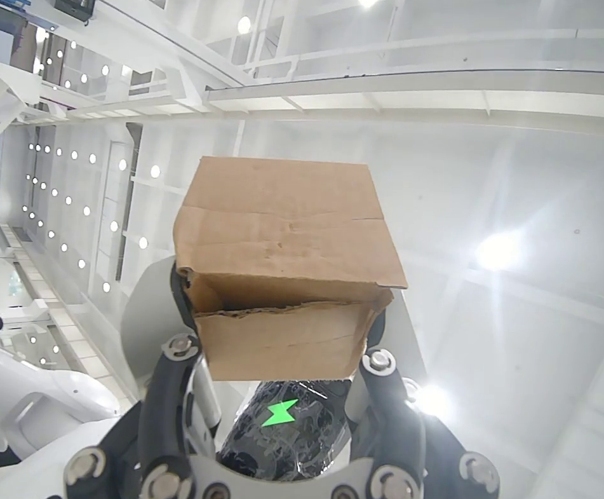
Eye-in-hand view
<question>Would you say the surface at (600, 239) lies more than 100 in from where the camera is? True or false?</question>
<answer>True.</answer>
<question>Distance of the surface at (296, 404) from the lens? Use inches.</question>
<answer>The camera is separated from the surface at (296, 404) by 16 in.</answer>
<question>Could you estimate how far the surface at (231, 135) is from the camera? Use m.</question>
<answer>The z-distance from the camera to the surface at (231, 135) is 7.50 m.</answer>
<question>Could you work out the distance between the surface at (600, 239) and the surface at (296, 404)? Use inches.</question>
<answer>Straight-line distance, the surface at (600, 239) to the surface at (296, 404): 226 in.</answer>
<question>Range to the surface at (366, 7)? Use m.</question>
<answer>Looking through the camera, the surface at (366, 7) is about 5.61 m away.</answer>
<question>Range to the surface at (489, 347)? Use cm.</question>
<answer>The distance from the camera to the surface at (489, 347) is 479 cm.</answer>
